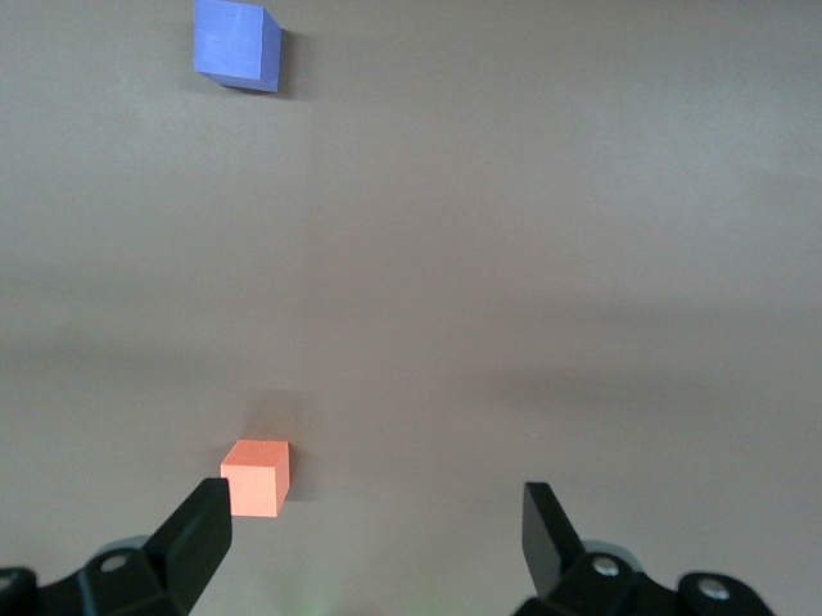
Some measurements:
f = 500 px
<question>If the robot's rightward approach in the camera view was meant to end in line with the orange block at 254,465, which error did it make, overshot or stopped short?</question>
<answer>Overshot</answer>
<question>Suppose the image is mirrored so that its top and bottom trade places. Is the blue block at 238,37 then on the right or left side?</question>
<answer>Left</answer>
